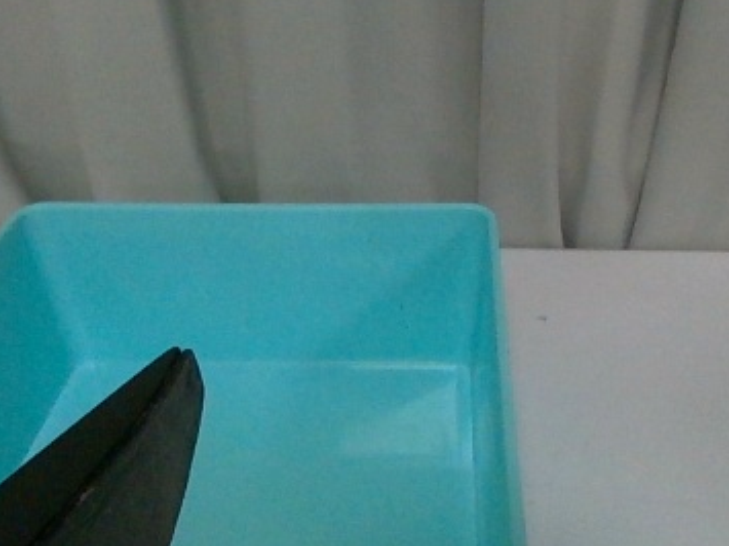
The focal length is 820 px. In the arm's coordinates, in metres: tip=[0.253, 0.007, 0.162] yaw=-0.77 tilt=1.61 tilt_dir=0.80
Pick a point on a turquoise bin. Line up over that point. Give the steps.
Turquoise bin: at (352, 524)
Spot straight below the gripper: below the picture
Gap right in the picture ≈ -0.045 m
Gap up in the picture ≈ 0.177 m
Picture right, in the arm's axes = (cos(yaw), sin(yaw)) = (cos(-0.77), sin(-0.77)) = (0.718, -0.696)
Picture up, in the arm's axes = (-sin(yaw), cos(yaw)) = (0.696, 0.718)
Move = gap right · picture right + gap up · picture up = -0.045 · (0.718, -0.696) + 0.177 · (0.696, 0.718) = (0.091, 0.158) m
Goal = tip + move = (0.253, 0.007) + (0.091, 0.158) = (0.344, 0.165) m
Distance to move = √(0.091² + 0.158²) = 0.182 m
Already lined up (within 0.02 m)? 0.182 ≥ 0.02, so no
